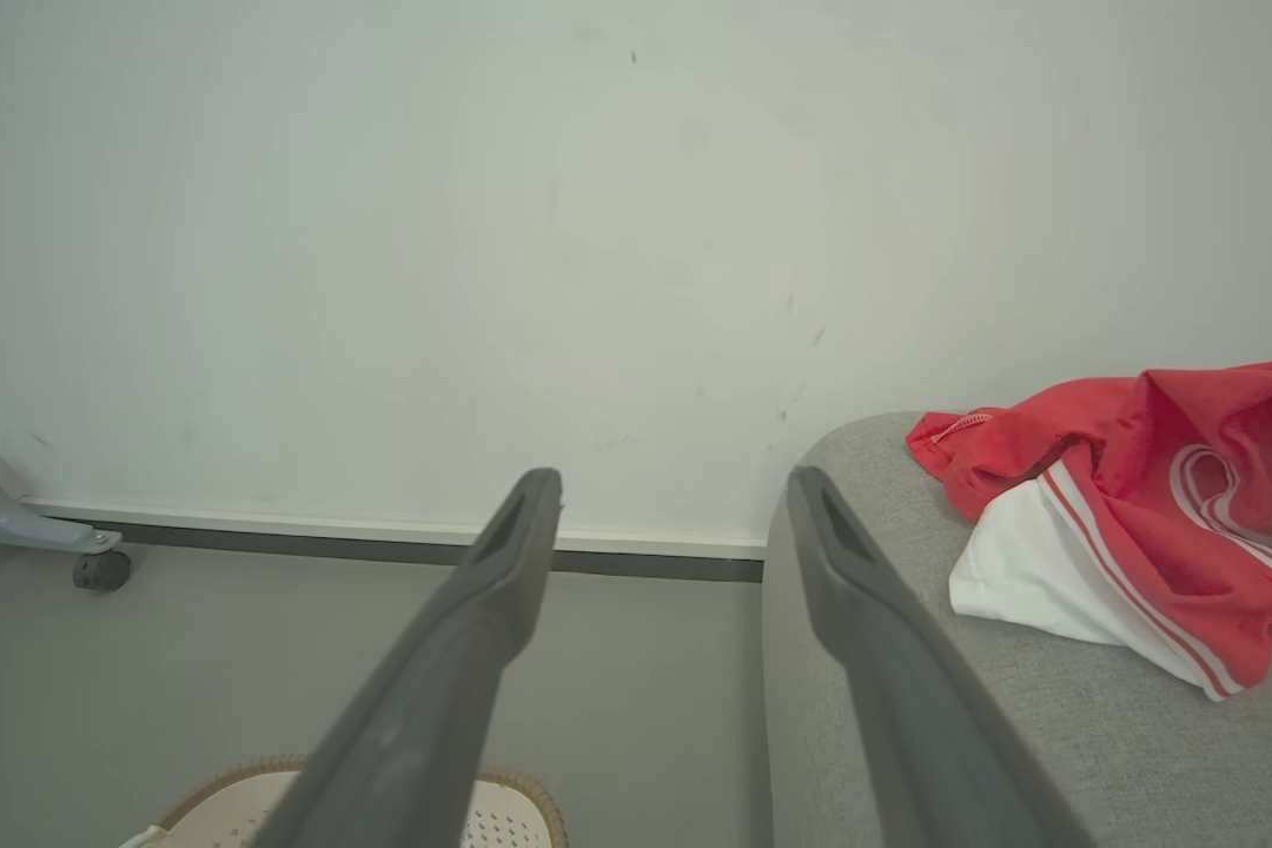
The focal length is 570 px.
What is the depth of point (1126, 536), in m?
0.250
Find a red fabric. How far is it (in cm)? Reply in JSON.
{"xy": [1114, 425], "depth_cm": 28.4}
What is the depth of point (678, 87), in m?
0.488
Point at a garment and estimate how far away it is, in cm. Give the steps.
Pixel: (1193, 502)
Edge pixels: (1159, 370), (1202, 688)
Span in pixels = sqrt((1202 - 1159)^2 + (688 - 370)^2) = 321 px
Physical span: about 14.4 cm
Depth = focal length * physical span / span in pixels = 570 * 14.4 / 321 = 25.6 cm
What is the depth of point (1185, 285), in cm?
52.5
